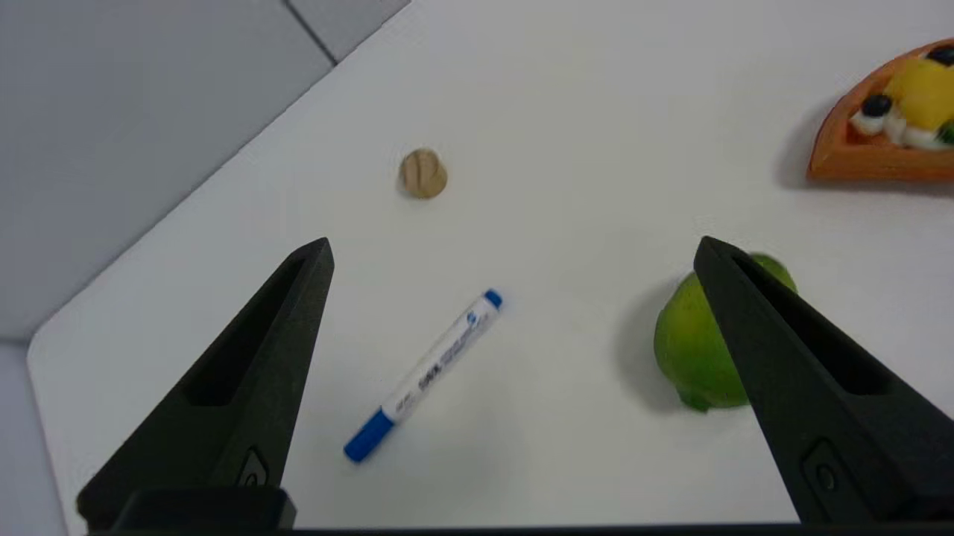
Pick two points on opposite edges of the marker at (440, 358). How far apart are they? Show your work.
True size: about 14.5 cm
Edges: (350, 460), (499, 293)
Size in pixels = sqrt((499 - 350)^2 + (460 - 293)^2) = 224 px
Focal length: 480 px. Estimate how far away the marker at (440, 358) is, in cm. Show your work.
Depth = focal length * true size / size in pixels = 480 * 14.5 / 224 = 31.1 cm
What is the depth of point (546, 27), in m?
0.389
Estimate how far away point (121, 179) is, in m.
0.402
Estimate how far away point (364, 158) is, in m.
0.403
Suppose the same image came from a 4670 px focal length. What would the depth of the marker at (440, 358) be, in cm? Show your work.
Depth = focal length * true size / size in pixels = 4670 * 14.5 / 224 = 302.3 cm
